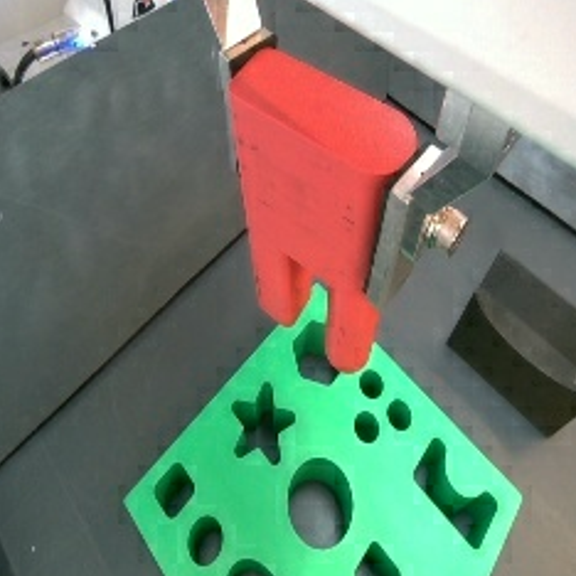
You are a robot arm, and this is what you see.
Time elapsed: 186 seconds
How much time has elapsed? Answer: 186 seconds have elapsed.
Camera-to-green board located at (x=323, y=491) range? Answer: Measured from the camera, the green board located at (x=323, y=491) is 0.35 m away.
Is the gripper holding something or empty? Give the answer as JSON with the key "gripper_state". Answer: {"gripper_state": "holding something"}
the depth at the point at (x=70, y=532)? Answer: Along the camera's viewing axis, the point at (x=70, y=532) is 0.33 m out.
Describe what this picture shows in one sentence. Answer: A gripper holds a red block with two prongs above a green board with holes of various shapes, with a dark block lying on the grey surface to the right.
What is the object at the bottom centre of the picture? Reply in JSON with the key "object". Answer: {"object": "green board with shaped holes"}
